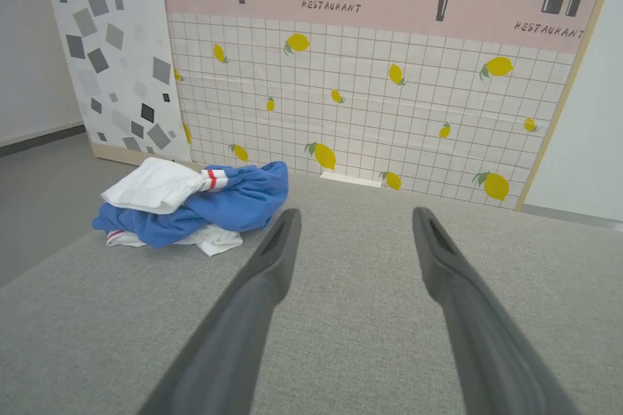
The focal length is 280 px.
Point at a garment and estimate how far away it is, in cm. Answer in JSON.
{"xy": [239, 208], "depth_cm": 28.7}
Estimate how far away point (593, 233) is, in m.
0.40
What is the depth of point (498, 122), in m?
0.82
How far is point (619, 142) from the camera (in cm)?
90.2
